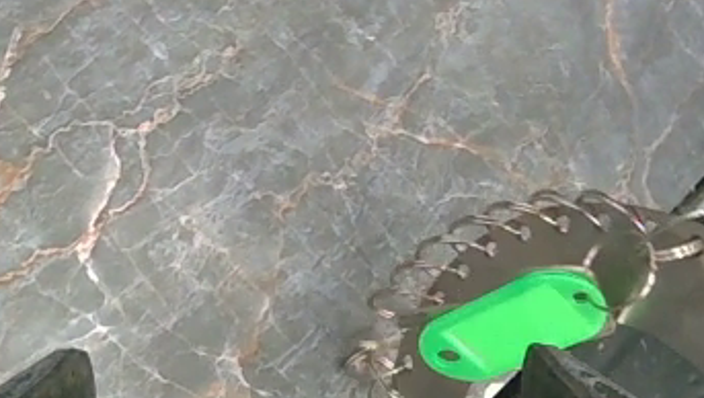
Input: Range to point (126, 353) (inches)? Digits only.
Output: 8.8
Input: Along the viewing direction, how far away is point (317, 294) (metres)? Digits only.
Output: 0.269
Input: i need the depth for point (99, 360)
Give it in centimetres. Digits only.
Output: 22.0
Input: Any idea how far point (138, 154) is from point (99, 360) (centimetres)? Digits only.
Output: 6.0
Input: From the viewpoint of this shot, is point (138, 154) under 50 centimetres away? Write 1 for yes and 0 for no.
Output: 1
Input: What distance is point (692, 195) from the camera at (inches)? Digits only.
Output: 16.8
